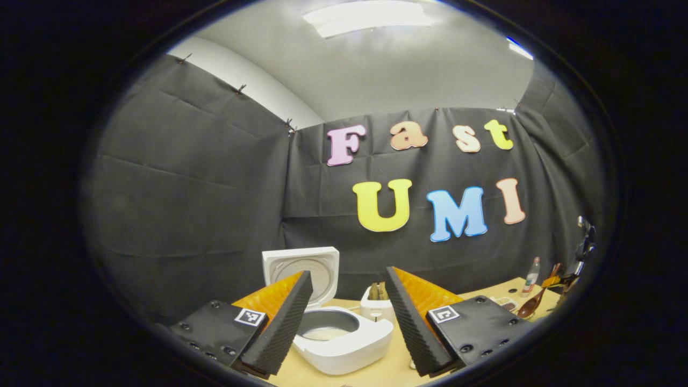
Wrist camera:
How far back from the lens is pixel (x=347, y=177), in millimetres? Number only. 1121
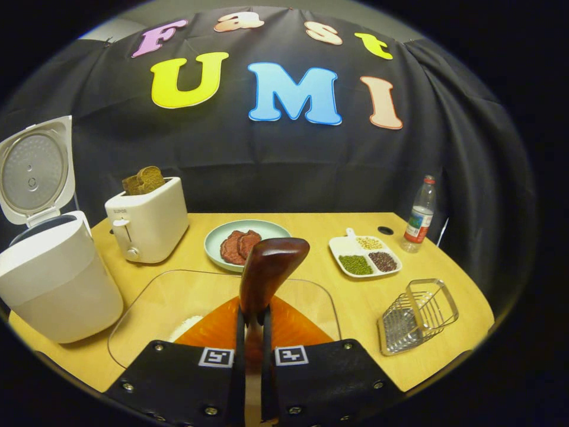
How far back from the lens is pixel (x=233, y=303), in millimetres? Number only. 120
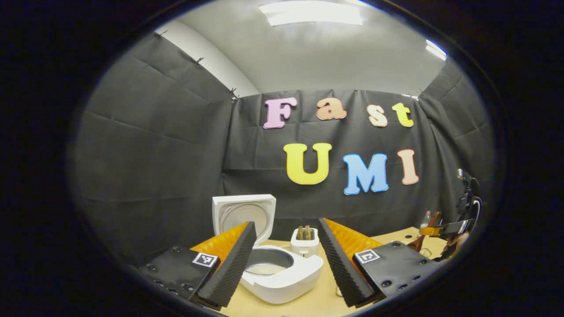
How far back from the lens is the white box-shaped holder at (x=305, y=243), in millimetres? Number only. 530
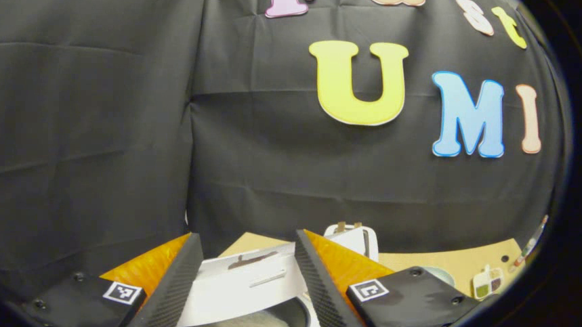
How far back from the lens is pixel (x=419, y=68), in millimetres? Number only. 585
